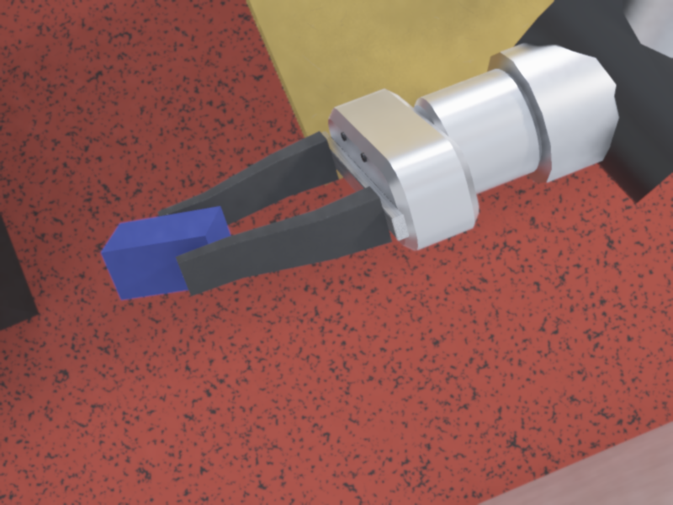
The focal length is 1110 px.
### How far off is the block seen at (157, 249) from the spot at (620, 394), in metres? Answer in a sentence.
It comes to 1.039 meters.

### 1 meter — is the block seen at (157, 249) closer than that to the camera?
yes

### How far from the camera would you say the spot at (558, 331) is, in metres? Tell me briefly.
Somewhere near 1.469 meters.

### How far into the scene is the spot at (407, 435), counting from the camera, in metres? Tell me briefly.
About 1.463 meters from the camera.

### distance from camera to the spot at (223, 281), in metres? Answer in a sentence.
It's about 0.533 meters away.

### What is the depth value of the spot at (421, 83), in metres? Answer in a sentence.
Its depth is about 0.726 meters.

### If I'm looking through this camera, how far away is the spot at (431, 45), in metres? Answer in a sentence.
It's about 0.729 meters away.

